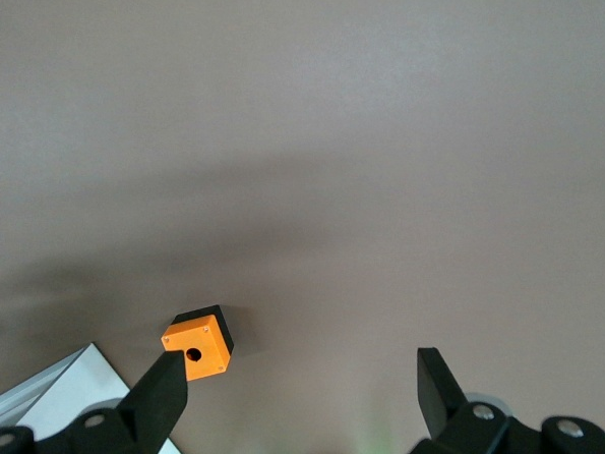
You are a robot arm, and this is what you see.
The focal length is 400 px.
What distance is the orange box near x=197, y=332 from the robot's fingertips?
A) 1616 millimeters
B) 675 millimeters
C) 1045 millimeters
D) 436 millimeters
Answer: D)
